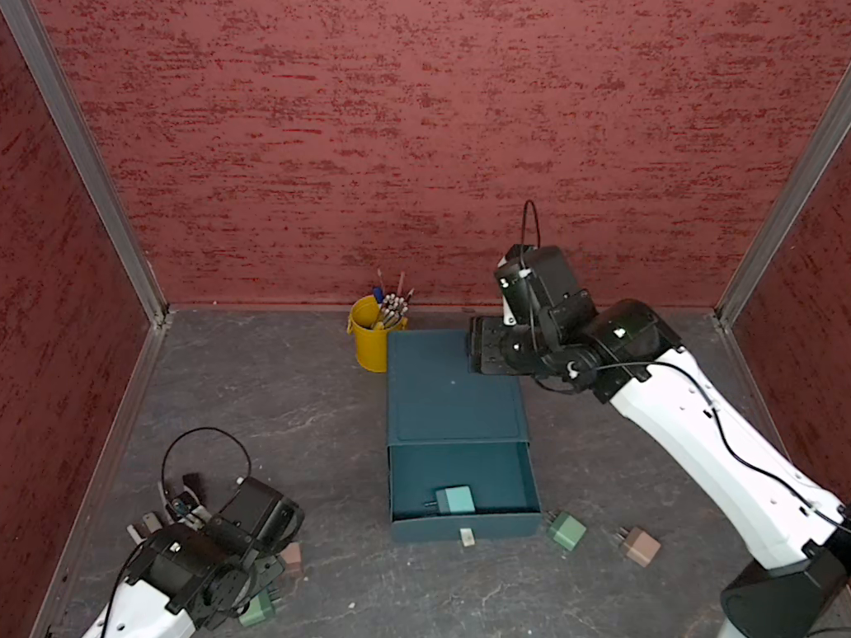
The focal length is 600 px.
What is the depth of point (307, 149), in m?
0.981
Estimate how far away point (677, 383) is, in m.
0.486
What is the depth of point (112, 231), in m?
1.083
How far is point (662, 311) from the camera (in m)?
1.248
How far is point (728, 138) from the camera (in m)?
0.983
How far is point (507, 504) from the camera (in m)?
0.784
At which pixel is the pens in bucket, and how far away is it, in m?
(395, 307), 1.004 m
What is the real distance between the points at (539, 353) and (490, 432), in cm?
22.6
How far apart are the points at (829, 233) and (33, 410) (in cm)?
127.5
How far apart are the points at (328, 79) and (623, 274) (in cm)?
67.8
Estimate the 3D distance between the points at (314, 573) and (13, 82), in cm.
81.5
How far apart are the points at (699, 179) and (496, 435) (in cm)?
62.7
